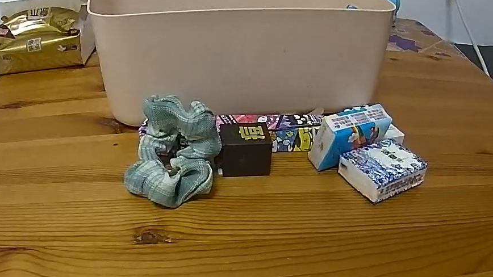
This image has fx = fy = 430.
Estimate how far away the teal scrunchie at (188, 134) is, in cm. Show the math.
Actual size ≈ 7.3 cm
Edge pixels: (161, 204), (186, 109)
Size in pixels = √((186 - 161)² + (204 - 109)²) = 98 px
Distance = focal length × actual size / size in pixels = 430 × 7.3 / 98 = 32.0 cm
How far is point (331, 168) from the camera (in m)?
0.356
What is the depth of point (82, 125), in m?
0.422
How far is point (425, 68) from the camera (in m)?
0.538
